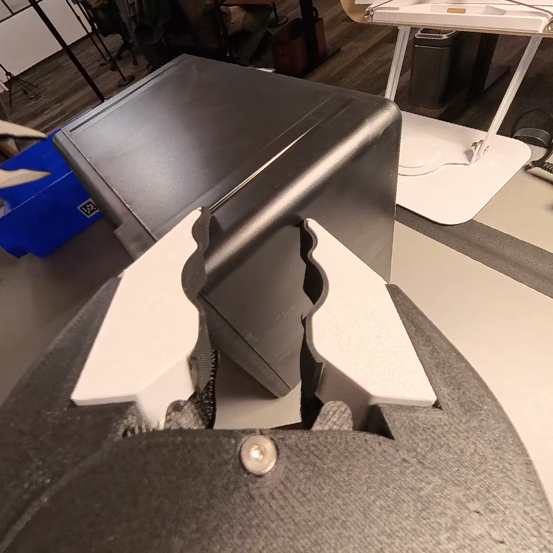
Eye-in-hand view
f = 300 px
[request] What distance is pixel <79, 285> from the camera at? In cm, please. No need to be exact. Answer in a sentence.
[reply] The range from the camera to pixel <79, 285> is 46 cm.
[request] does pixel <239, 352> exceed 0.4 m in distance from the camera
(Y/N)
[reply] N
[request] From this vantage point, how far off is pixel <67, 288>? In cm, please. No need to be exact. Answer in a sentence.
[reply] Pixel <67, 288> sits 46 cm from the camera.
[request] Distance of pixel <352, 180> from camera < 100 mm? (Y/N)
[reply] N
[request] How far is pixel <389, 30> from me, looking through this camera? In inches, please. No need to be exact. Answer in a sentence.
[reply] Pixel <389, 30> appears at a camera distance of 95 in.
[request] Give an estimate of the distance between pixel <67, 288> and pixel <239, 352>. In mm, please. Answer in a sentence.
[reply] Measured point to point, pixel <67, 288> and pixel <239, 352> are 414 mm apart.
